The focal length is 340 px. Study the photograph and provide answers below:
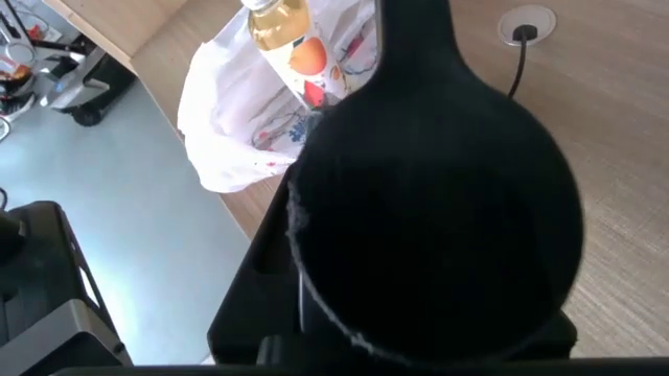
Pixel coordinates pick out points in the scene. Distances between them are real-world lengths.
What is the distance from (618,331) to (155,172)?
71.71 inches

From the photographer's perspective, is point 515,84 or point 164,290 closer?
point 515,84

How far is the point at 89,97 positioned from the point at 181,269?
1252 mm

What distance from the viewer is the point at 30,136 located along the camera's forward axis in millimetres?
2298

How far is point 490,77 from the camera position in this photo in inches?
15.02

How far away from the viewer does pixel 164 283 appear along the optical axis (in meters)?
1.392

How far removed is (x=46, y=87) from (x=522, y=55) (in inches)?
114.21

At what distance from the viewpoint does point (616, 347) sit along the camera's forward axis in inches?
9.93

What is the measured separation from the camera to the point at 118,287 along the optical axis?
1464 mm

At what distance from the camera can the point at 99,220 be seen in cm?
168.7

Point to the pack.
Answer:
(439,209)

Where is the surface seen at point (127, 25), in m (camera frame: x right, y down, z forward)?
(-0.411, -0.317, 0.670)

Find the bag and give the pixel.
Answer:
(235, 136)

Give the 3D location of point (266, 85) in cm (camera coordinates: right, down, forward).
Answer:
(-9.5, -14.0, 47.6)

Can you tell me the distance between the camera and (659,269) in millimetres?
262

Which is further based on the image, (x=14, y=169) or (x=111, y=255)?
(x=14, y=169)

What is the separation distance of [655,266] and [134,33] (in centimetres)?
86.5

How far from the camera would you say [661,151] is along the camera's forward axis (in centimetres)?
29.4

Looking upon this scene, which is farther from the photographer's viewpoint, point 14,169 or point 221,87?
point 14,169
